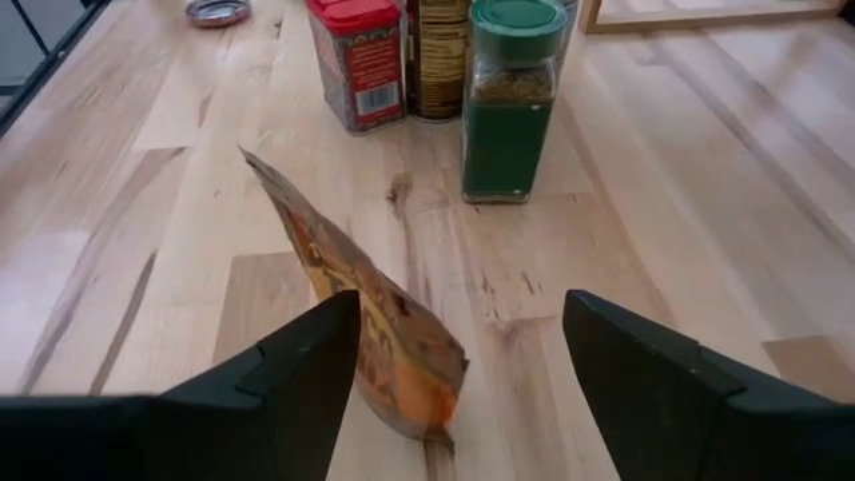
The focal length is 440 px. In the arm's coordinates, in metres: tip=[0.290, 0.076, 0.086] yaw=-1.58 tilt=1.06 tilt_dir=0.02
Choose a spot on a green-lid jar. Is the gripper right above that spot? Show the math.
Green-lid jar: pixel (517, 26)
Spot straight below the gripper: (461, 431)
Offset right in the image ≈ 0.031 m
Offset up in the image ≈ 0.146 m
Image right, in the arm's axes = (cos(yaw), sin(yaw)) = (cos(-1.58), sin(-1.58)) = (-0.009, -1.000)
Image up, in the arm's axes = (-sin(yaw), cos(yaw)) = (1.000, -0.009)
Move = offset right × image right + offset up × image up = 0.031 × (-0.009, -1.000) + 0.146 × (1.000, -0.009) = (0.146, -0.032) m
New position = tip + move = (0.290, 0.076) + (0.146, -0.032) = (0.436, 0.044) m
Length of the move = √(0.146² + (-0.032)²) = 0.149 m
Lined up (within 0.02 m)? 0.149 ≥ 0.02, so no
